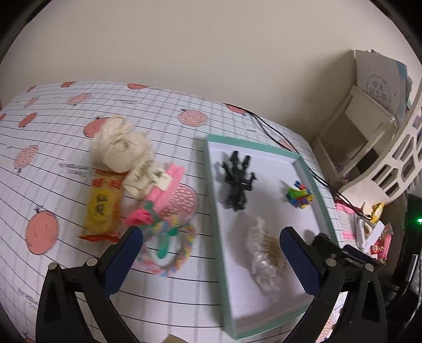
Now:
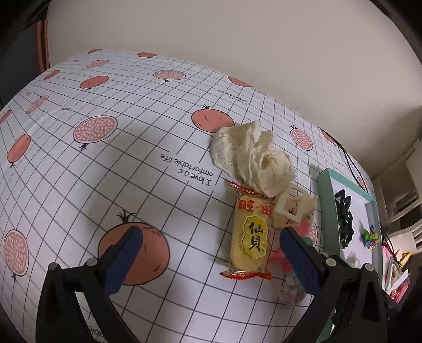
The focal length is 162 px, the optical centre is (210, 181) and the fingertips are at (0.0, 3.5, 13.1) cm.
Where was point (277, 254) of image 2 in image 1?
[126, 220]
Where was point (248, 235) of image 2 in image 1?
[94, 204]
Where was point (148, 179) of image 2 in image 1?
[50, 181]
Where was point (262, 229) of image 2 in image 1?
[106, 199]
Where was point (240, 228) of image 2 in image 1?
[90, 200]
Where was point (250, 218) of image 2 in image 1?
[98, 191]
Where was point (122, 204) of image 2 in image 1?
[36, 201]
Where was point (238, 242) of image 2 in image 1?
[88, 211]
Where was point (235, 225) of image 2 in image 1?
[89, 199]
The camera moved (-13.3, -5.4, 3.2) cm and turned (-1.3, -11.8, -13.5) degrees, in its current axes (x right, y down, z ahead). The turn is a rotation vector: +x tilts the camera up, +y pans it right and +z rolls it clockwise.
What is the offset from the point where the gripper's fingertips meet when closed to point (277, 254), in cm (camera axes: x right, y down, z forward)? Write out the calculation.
Match in image 1: (126, 220)
Lens distortion: too large to triangulate
Estimated depth ≈ 15.5 cm
Right of the camera ≈ 7.4 cm
Down from the camera ≈ 8.1 cm
From the fingertips = (right, down, depth) - fingertips = (7.4, 8.1, 15.5) - (0.0, 3.5, 13.1) = (7.4, 4.6, 2.4) cm
Between the fingers? no
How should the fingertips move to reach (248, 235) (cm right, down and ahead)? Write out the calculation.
Match in image 1: (94, 204)
Lens distortion: too large to triangulate
Estimated depth ≈ 13.7 cm
Right of the camera ≈ 3.4 cm
Down from the camera ≈ 4.9 cm
From the fingertips = (right, down, depth) - fingertips = (3.4, 4.9, 13.7) - (0.0, 3.5, 13.1) = (3.4, 1.4, 0.6) cm
Between the fingers? maybe
